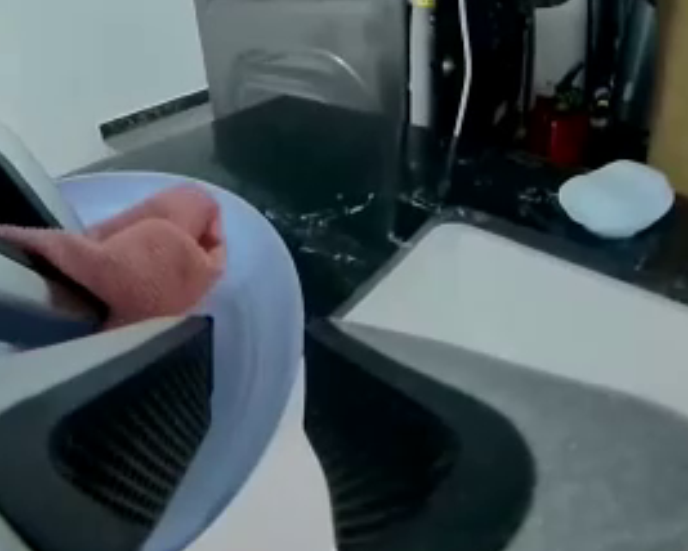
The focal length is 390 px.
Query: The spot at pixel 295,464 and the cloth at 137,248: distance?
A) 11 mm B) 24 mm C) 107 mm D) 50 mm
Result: C
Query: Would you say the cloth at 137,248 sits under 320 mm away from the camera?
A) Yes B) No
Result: A
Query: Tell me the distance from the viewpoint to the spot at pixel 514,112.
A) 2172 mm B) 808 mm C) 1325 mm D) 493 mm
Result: B
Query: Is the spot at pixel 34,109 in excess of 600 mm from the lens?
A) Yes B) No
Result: A
